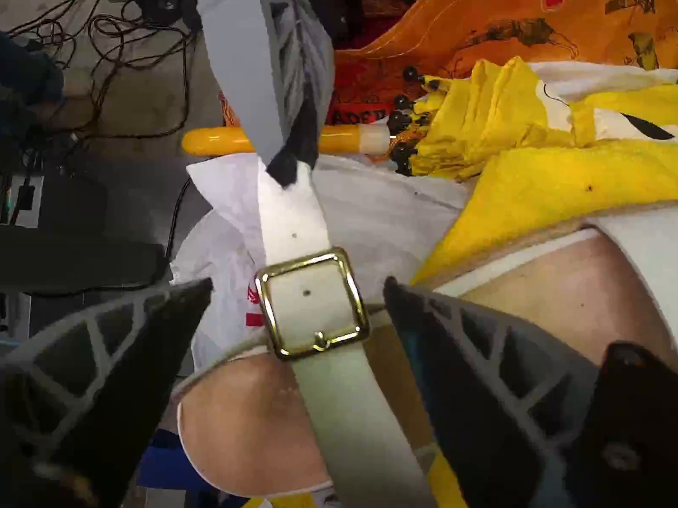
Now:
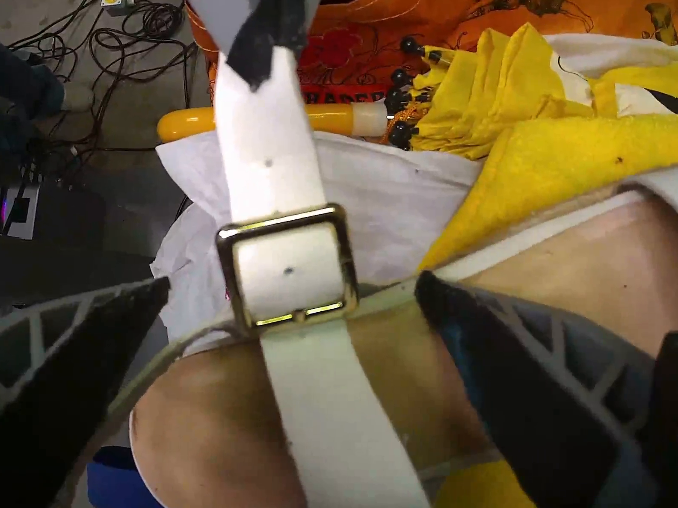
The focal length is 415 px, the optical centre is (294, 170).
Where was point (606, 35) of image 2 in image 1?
[589, 62]
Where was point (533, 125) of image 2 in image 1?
[516, 155]
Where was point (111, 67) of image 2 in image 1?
[110, 54]
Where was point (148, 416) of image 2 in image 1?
[193, 407]
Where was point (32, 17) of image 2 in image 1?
[30, 2]
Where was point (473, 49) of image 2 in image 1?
[467, 76]
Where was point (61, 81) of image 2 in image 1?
[60, 67]
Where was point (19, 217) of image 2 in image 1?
[25, 206]
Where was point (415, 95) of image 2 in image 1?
[415, 119]
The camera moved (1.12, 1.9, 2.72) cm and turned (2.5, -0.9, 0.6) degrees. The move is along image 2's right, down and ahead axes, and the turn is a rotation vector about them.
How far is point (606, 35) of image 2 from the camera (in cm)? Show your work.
In image 1: (589, 62)
Lens distortion: too large to triangulate
Estimated depth: about 23.1 cm
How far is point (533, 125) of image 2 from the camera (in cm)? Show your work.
In image 1: (516, 155)
Lens distortion: too large to triangulate
Estimated depth: about 16.8 cm
